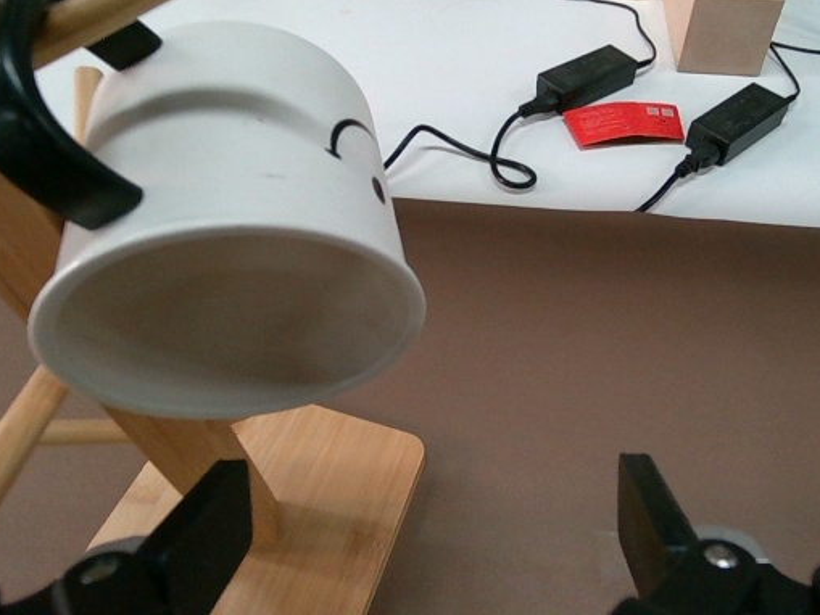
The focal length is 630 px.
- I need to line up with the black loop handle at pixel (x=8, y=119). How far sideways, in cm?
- left: 8.3 centimetres
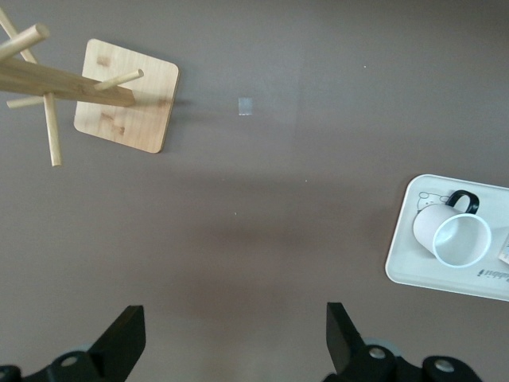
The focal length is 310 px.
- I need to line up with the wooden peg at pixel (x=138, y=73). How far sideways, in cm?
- left: 13.7 centimetres
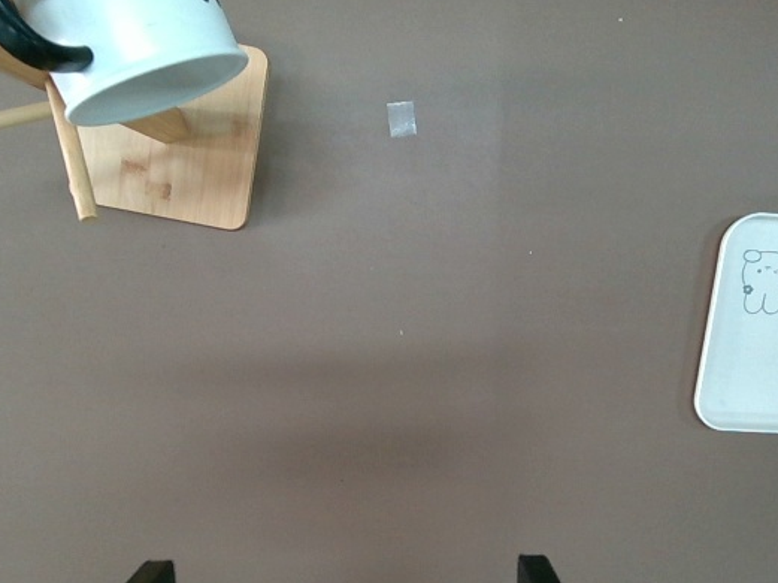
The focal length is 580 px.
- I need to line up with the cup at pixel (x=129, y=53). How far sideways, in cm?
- left: 10.2 centimetres
